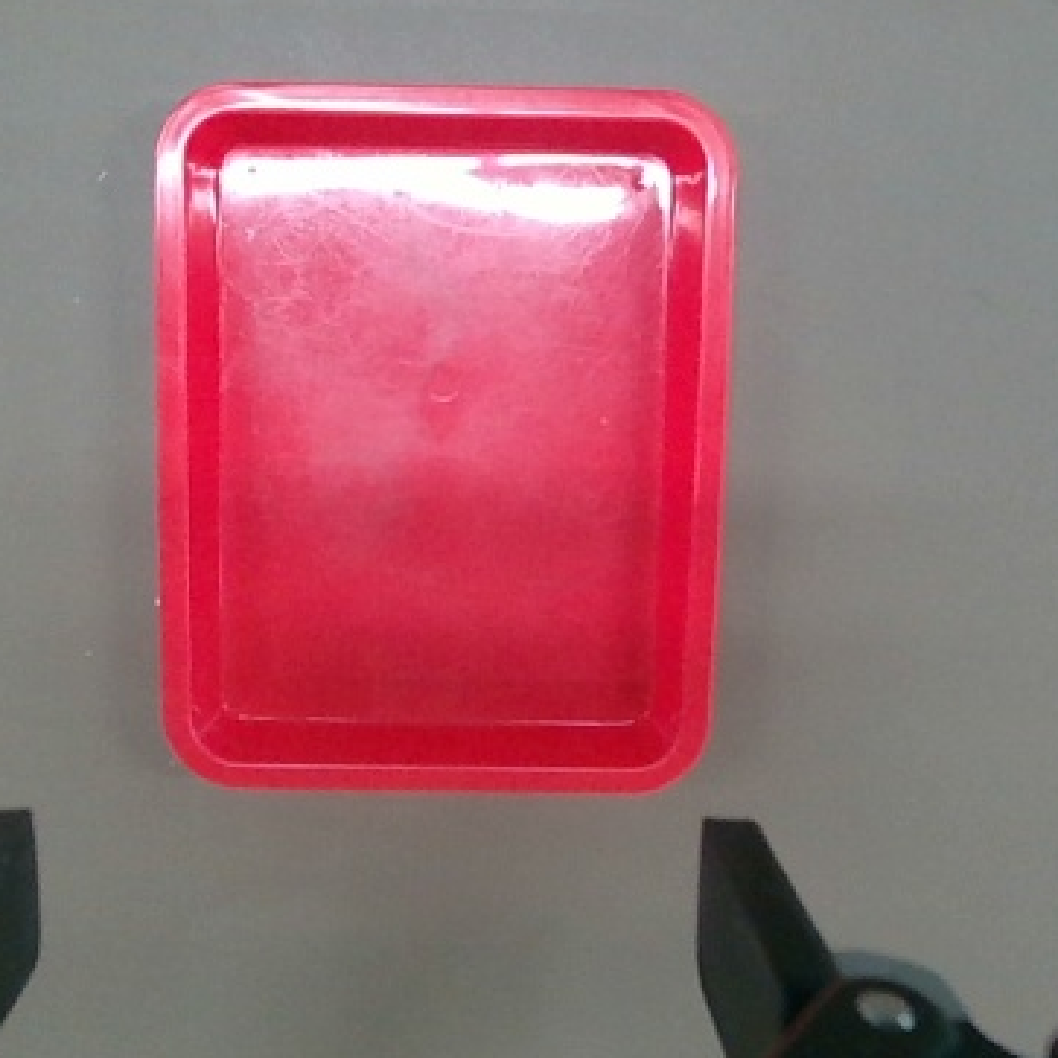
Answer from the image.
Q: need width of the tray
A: approx. 26.5 cm
